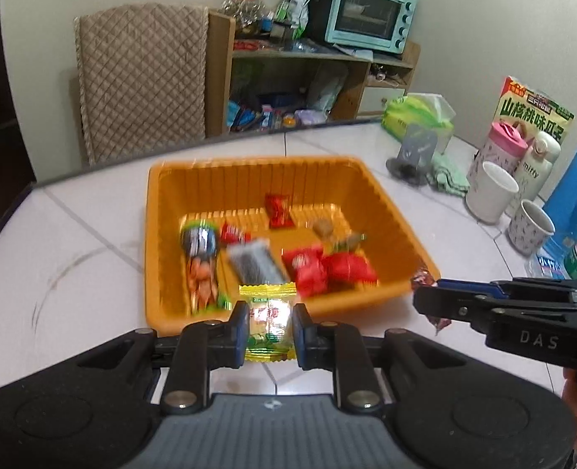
Tell me the distance between the spot at pixel (319, 9) and the spot at pixel (457, 168). Measure in m. Just the number.
0.846
Depth of the spot at pixel (181, 106) from the viewer? Measure in m. Just the number.
0.967
Of the two, the spot at pixel (457, 168) and the spot at pixel (430, 383), which one is farther back?
spot at pixel (457, 168)
How far away from the viewer does the spot at pixel (465, 20) sit? Measure in m. Just the number.
0.890
